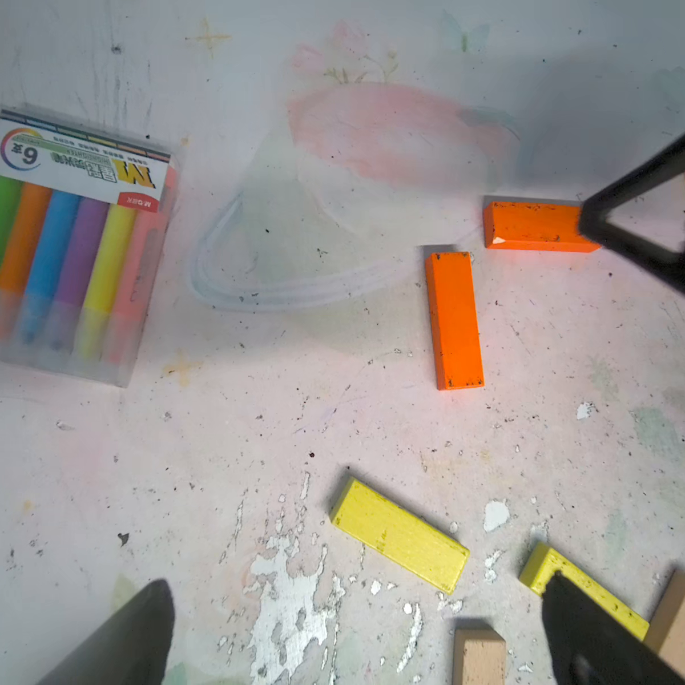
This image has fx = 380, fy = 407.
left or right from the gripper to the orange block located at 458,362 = right
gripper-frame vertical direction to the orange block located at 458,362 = down
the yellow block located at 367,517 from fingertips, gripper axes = 0.006 m to the right, 0.101 m down, 0.112 m forward
